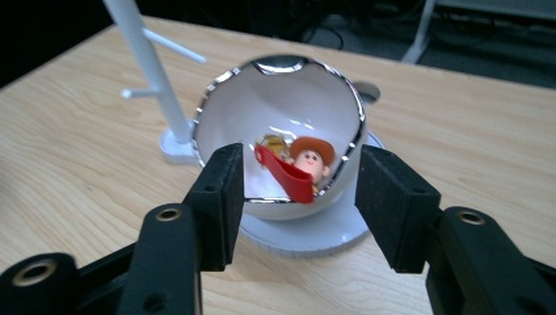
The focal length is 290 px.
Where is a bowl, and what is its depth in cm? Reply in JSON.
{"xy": [282, 96], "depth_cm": 27.0}
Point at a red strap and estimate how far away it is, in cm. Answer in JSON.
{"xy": [294, 180], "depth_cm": 18.2}
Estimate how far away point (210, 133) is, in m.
0.237
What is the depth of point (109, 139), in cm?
36.1
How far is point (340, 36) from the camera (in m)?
1.785
